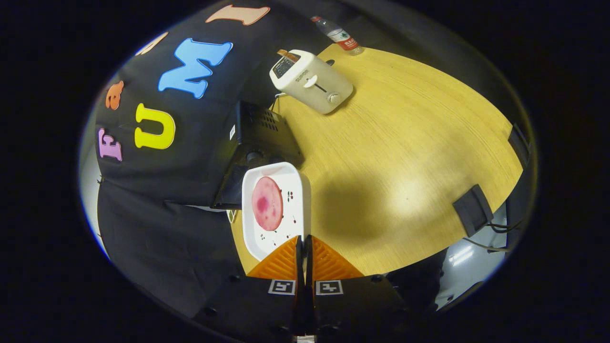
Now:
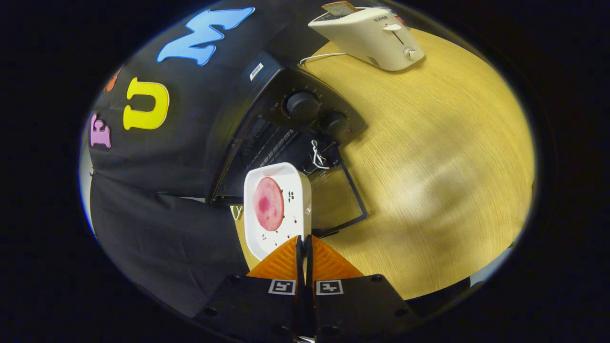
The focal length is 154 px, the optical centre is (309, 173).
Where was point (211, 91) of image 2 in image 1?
[207, 122]
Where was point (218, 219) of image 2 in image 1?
[216, 224]
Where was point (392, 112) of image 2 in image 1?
[318, 148]
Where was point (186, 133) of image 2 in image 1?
[189, 154]
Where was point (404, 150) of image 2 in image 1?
[321, 175]
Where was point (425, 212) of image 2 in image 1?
[330, 215]
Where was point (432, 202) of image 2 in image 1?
[334, 209]
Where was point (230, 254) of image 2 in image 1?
[226, 251]
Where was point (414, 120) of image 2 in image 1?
[330, 154]
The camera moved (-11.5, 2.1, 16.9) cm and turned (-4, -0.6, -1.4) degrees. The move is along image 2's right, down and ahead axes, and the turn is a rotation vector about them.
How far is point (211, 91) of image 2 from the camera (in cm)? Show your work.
Same point in image 1: (207, 122)
Lens distortion: too large to triangulate
Depth by eye ≈ 42.0 cm
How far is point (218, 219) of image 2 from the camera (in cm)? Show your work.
Same point in image 1: (216, 224)
Lens distortion: too large to triangulate
Depth by eye ≈ 65.1 cm
